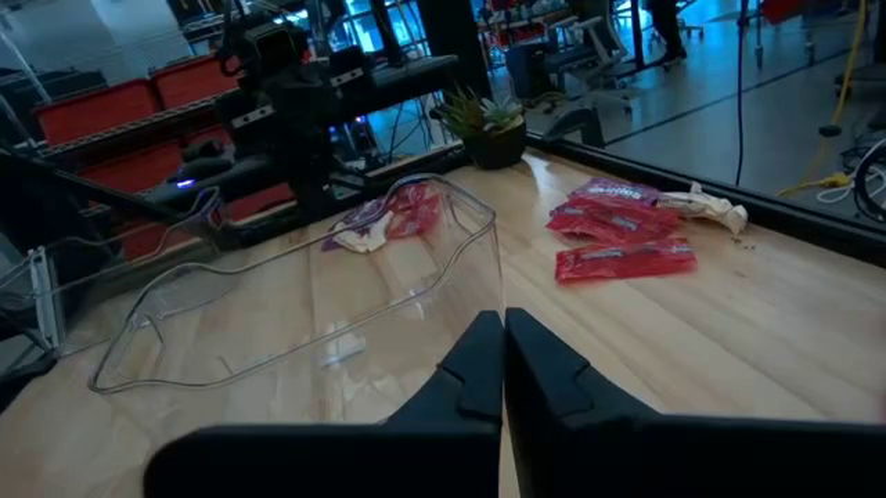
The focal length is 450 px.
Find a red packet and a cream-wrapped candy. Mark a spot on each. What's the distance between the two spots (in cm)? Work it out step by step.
Red packet: pixel (654, 257), depth ≈ 36.5 cm
Cream-wrapped candy: pixel (697, 205), depth ≈ 39.8 cm
Gap across the image ≈ 7.1 cm
Depth gap = 39.8 - 36.5 = 3.3 cm
Total distance = √(gap across the image² + depth gap²) = √(7.1² + 3.3²) = 7.8 cm
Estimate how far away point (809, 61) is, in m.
3.656
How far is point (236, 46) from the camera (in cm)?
54.4
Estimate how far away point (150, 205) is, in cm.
64.6
